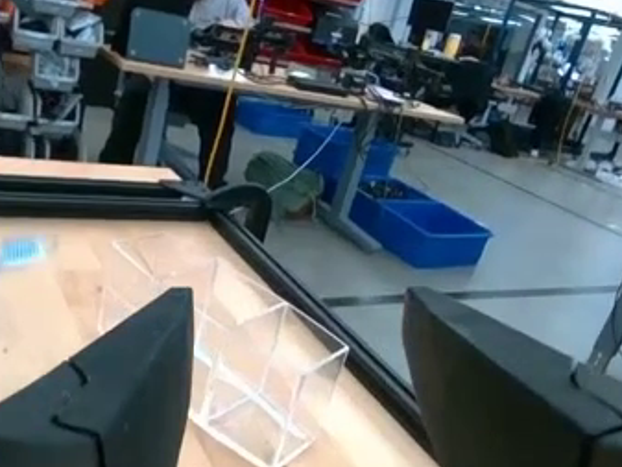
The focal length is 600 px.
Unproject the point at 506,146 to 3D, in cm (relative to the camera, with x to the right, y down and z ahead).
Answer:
(188.0, -85.3, 602.5)

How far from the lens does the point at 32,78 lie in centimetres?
203.3

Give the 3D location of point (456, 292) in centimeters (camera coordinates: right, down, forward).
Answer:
(69.2, 28.2, 299.9)

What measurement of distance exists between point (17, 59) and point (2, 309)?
1.87 m

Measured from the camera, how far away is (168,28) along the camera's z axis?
83.49 inches

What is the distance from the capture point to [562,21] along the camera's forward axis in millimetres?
5672

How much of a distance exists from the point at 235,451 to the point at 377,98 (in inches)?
101.88

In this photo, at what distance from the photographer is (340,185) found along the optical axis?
129.08 inches

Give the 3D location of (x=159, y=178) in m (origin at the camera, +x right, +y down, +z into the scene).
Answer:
(-0.211, -0.077, 0.804)

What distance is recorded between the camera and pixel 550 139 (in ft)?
19.78

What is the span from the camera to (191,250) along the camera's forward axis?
0.64m

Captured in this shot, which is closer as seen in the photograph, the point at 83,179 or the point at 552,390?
the point at 552,390

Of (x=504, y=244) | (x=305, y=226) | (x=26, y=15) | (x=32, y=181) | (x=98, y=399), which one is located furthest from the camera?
(x=504, y=244)

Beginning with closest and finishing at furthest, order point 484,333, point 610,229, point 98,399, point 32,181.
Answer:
point 98,399
point 484,333
point 32,181
point 610,229

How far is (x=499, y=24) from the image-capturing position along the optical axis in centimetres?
562.1

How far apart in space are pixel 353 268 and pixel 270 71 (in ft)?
3.34

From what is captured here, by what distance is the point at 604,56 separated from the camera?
572.6cm

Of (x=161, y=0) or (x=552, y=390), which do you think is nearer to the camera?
(x=552, y=390)

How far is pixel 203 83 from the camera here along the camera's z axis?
243.6 cm

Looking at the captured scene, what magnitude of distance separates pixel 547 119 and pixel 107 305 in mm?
6078

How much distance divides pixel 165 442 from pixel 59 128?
91.52 inches

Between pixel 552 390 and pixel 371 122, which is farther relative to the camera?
pixel 371 122

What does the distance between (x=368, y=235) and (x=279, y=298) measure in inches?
103.87
